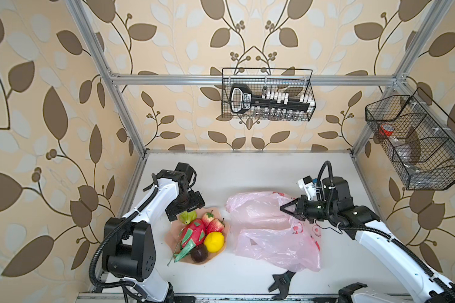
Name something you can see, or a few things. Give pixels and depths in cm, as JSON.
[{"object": "yellow lemon", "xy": [214, 242], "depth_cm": 82.6}, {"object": "dark purple mangosteen", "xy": [199, 253], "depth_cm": 78.4}, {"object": "black socket set holder", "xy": [242, 100], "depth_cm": 85.5}]
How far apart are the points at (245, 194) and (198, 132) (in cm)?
51.2
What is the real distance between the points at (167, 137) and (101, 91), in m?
0.367
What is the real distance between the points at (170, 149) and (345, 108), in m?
0.928
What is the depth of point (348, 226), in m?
0.565
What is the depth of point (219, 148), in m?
1.256
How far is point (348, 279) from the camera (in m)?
0.804
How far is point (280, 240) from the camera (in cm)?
70.2
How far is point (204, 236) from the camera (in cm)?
85.0
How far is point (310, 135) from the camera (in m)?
1.186
